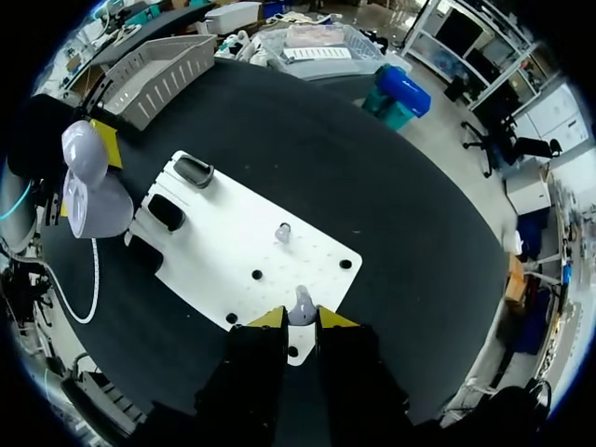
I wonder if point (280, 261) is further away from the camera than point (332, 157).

no

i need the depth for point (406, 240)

That's 9.8 in.

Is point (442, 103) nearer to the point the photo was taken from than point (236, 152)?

no

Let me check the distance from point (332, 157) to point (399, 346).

Looks like 11.3 in.

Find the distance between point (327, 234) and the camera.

The depth is 9.4 in.

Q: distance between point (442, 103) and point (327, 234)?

Approximately 96.1 in.

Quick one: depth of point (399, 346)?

Close to 8.8 in.

